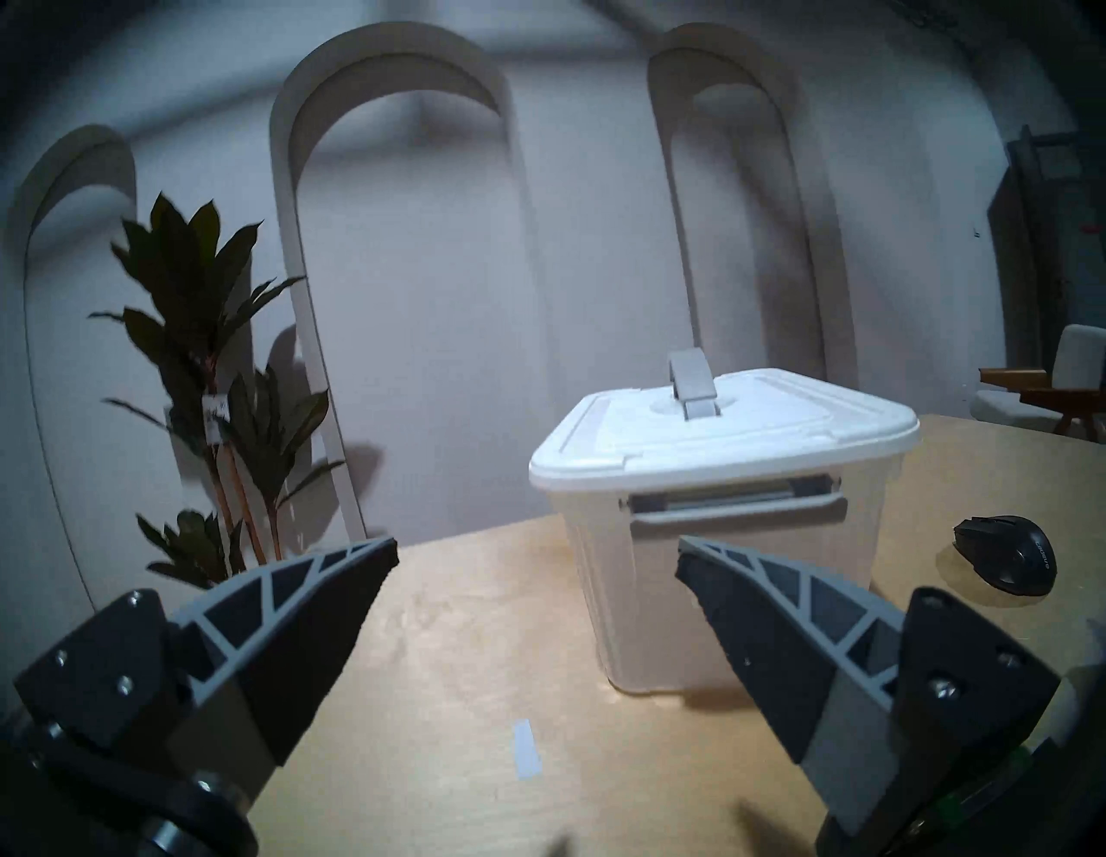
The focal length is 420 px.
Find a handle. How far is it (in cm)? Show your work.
Location: (735, 510)
Edges: (633, 521), (841, 497)
Span in the image = sqrt((841 - 633)^2 + (521 - 497)^2) = 209 px
Actual span ≈ 10.6 cm
Distance = focal length * actual span / span in the image = 420 * 10.6 / 209 = 21.3 cm
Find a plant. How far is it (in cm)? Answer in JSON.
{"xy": [266, 444], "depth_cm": 112.6}
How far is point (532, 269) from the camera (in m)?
1.42
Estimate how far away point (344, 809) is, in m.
0.21
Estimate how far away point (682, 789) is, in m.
0.20
